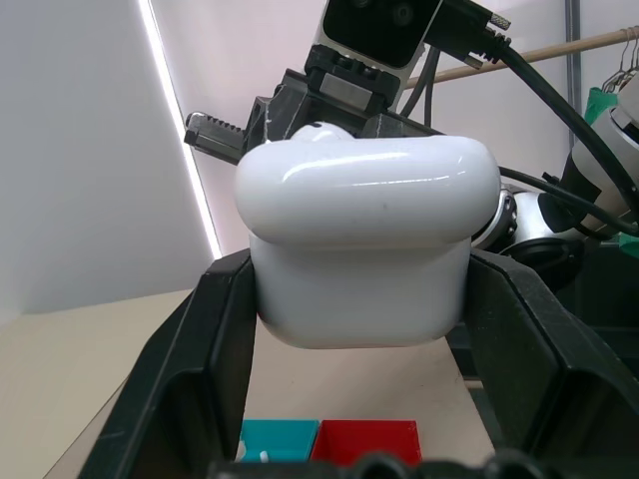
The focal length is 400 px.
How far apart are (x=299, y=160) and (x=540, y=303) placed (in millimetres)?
50

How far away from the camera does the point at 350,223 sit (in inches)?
2.88

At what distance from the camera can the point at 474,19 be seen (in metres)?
0.15

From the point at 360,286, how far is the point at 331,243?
0.054 feet

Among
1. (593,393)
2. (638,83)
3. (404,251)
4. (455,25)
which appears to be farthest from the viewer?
(638,83)

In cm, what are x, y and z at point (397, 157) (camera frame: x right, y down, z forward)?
(1.4, -1.6, 7.3)

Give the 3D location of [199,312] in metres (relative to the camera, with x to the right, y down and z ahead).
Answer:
(-0.021, 0.013, 0.070)

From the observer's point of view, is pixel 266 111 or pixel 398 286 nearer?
pixel 398 286

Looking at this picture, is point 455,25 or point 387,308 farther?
point 455,25

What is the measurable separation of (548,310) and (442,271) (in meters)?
0.02

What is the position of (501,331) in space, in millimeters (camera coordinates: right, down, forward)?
(35, 17, 75)

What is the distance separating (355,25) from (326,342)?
12.4cm

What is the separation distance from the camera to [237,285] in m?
0.08

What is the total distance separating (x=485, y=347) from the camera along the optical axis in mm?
82

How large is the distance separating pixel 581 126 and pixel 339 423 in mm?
246

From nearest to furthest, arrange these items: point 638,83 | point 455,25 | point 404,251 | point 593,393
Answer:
point 593,393, point 404,251, point 455,25, point 638,83

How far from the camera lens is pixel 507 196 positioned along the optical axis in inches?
12.14

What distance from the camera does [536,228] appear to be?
0.30m

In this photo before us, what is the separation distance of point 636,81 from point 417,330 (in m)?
0.25

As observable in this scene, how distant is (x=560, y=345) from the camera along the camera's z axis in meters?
0.06

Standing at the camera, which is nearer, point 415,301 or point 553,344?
point 553,344

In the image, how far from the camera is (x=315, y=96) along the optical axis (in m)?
0.16

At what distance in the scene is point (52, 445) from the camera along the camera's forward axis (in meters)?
0.38
